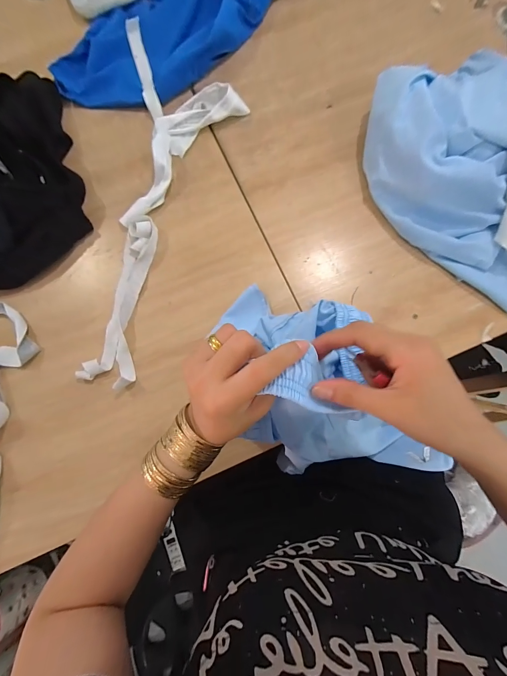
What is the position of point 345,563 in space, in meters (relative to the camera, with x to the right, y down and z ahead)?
(0.066, 0.162, 0.210)

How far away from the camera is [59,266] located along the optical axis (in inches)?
18.24

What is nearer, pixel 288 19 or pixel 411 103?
pixel 411 103

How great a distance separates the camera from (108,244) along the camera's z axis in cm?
46.3

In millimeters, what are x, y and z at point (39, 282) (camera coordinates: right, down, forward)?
(-335, -87, 455)

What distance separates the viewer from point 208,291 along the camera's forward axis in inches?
17.91

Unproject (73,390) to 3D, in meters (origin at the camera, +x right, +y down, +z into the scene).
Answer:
(-0.260, 0.076, 0.420)

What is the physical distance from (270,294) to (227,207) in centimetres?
16.4

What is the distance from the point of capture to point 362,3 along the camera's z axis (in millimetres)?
561

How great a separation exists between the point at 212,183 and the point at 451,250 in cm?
38.3

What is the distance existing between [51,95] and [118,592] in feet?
2.339

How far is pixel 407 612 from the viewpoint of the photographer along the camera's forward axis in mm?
175

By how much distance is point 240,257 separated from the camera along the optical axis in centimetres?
46.2

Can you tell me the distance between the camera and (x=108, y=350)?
1.408 feet

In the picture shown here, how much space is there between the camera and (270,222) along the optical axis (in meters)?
0.466

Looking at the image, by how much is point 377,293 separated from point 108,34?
2.171 feet

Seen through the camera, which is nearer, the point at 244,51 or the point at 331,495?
the point at 331,495

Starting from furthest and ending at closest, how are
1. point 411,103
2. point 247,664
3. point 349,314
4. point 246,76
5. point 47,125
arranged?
point 246,76 > point 47,125 > point 411,103 > point 349,314 > point 247,664

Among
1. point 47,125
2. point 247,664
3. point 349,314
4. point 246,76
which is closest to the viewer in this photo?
point 247,664

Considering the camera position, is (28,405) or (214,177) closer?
(28,405)

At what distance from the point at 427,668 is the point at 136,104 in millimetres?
767

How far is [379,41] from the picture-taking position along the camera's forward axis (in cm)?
54.5

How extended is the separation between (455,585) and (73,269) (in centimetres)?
57.0
